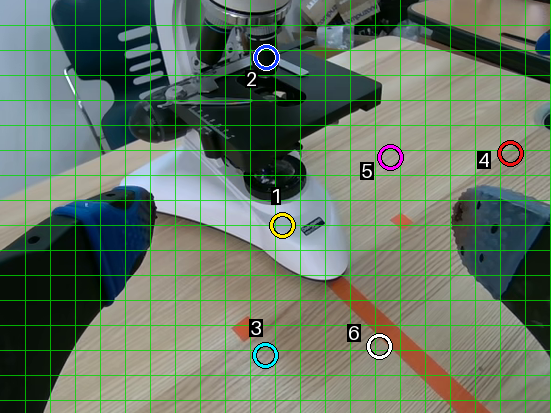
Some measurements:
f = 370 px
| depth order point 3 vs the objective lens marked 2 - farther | point 3 |
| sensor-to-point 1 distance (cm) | 36.0 |
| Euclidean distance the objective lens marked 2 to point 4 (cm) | 39.2 |
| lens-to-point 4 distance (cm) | 50.0 |
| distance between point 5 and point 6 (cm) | 27.7 |
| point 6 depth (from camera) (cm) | 32.8 |
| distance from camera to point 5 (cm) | 51.5 |
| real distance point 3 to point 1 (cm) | 12.0 |
